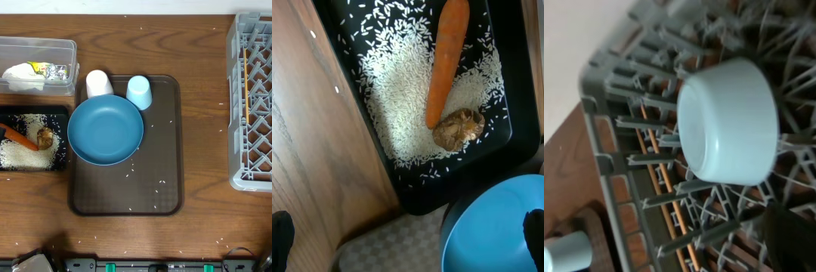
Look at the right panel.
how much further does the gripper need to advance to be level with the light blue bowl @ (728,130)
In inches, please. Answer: approx. 3.8 inches
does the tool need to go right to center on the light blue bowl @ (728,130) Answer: yes
